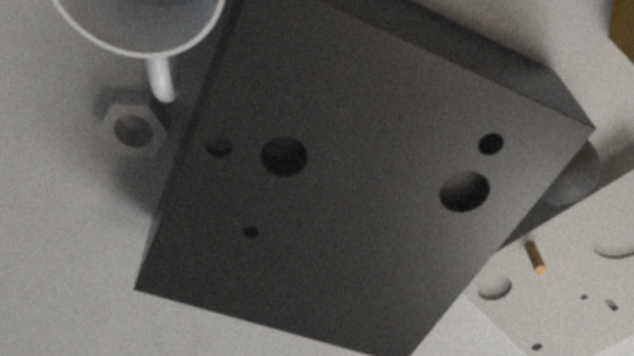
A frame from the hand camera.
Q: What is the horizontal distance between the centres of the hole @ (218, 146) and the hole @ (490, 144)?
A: 13 cm
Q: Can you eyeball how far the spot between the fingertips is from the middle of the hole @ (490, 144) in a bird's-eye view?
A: 12 cm
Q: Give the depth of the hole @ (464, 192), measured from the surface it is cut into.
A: 1 cm
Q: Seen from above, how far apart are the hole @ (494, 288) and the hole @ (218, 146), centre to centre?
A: 22 cm
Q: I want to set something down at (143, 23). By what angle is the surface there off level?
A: 89 degrees
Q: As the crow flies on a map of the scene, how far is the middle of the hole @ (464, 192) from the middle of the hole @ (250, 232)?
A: 11 cm
